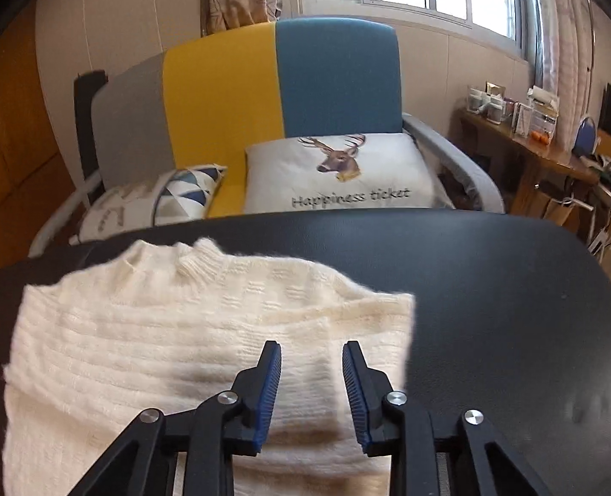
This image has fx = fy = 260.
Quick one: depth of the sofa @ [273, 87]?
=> 663 mm
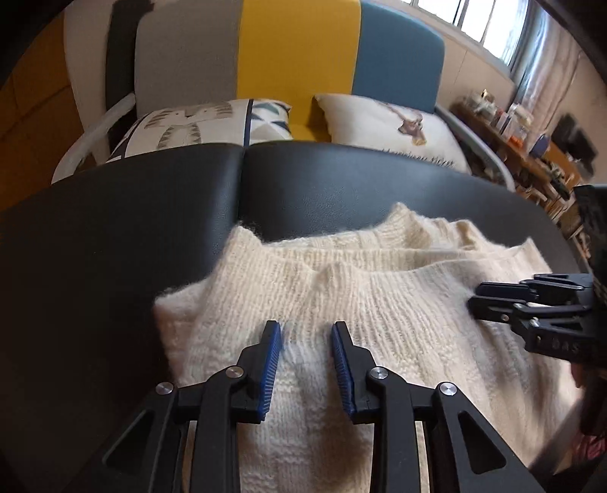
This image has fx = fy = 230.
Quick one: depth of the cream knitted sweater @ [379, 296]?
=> 143 mm
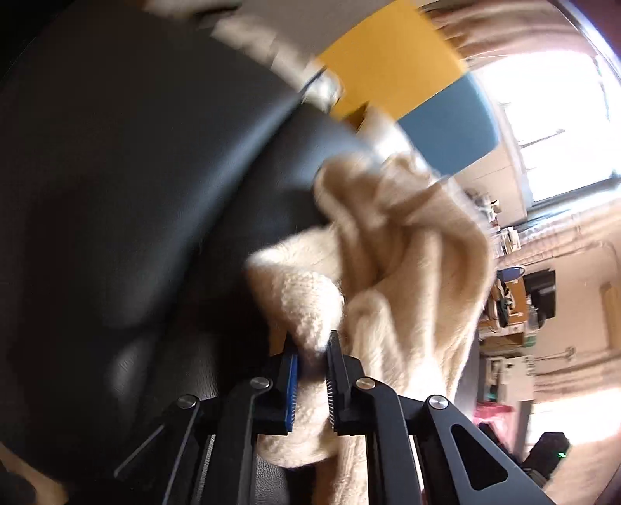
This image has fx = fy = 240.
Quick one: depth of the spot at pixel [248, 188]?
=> 189 mm
